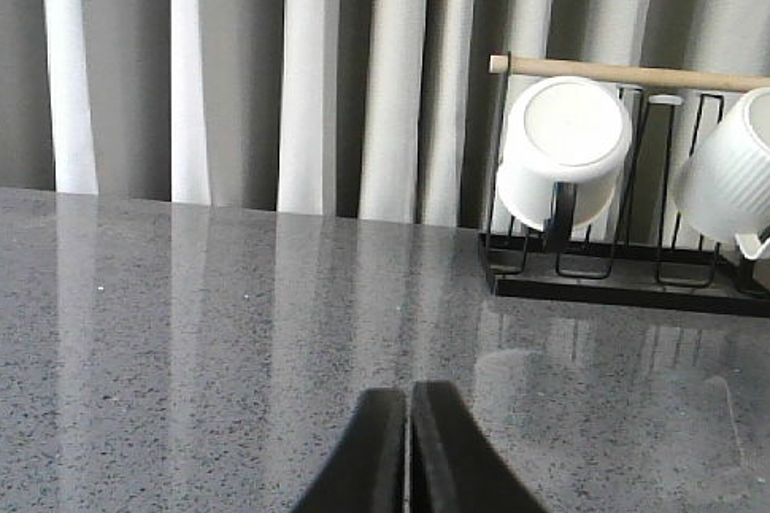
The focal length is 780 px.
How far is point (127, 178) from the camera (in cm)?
80.2
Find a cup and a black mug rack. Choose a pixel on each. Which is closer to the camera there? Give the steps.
Cup: at (756, 167), depth ≈ 55.1 cm
Black mug rack: at (529, 262), depth ≈ 65.8 cm
Comparison: 55.1 < 65.8
Closer to the camera: cup
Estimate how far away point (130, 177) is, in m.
0.804
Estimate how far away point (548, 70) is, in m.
0.615
